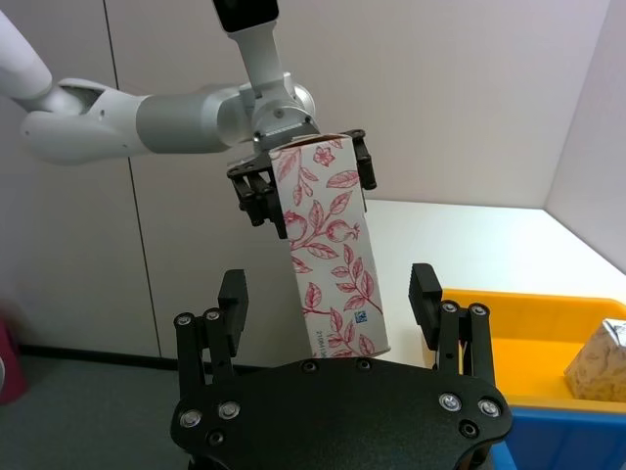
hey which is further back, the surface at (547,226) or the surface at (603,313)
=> The surface at (547,226)
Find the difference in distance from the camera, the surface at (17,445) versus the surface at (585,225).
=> 0.290 meters
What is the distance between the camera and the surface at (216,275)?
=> 1.114 meters
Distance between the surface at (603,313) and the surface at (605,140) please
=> 0.406 meters
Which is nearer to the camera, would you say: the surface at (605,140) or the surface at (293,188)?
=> The surface at (293,188)
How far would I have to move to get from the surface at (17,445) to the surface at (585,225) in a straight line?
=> 1.506 meters
